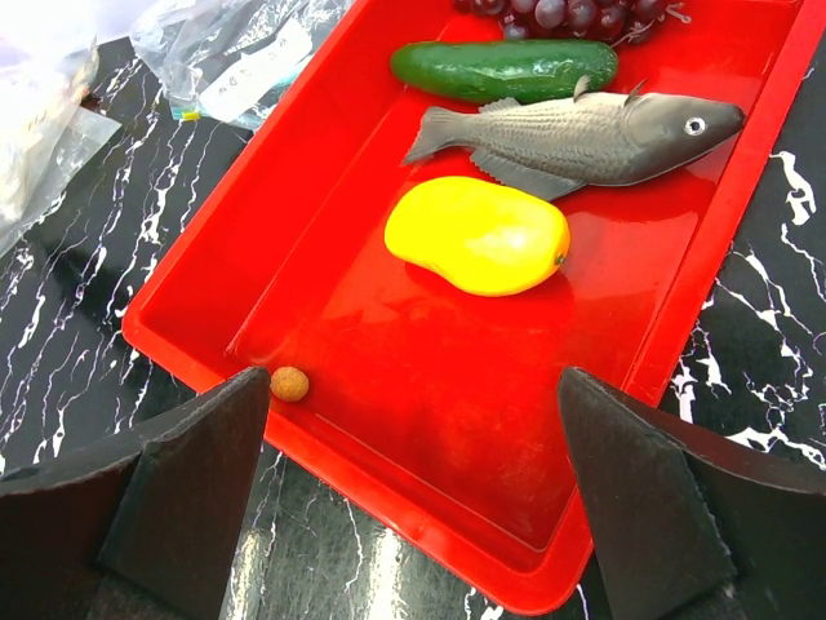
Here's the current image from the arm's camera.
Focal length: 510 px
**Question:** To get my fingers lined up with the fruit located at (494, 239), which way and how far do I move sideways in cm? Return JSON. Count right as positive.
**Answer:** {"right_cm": 4.4}

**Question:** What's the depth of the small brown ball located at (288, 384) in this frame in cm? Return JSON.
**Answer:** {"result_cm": 31.9}

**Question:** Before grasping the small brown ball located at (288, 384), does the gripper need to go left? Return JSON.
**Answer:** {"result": true}

